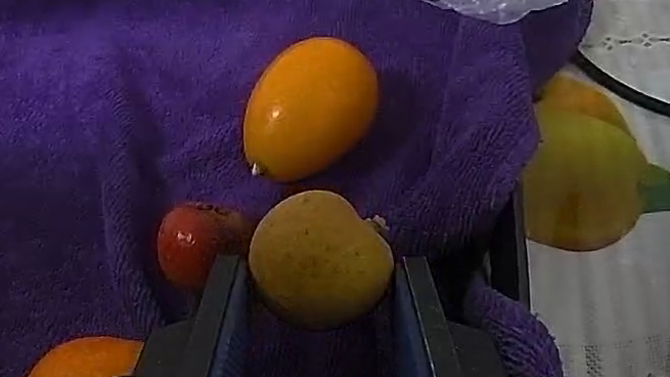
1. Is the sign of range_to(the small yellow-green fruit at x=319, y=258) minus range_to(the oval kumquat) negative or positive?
negative
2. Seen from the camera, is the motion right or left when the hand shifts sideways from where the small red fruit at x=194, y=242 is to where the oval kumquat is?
right
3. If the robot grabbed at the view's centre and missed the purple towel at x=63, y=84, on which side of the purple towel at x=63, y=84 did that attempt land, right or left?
right
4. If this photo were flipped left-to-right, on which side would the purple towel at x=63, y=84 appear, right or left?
right
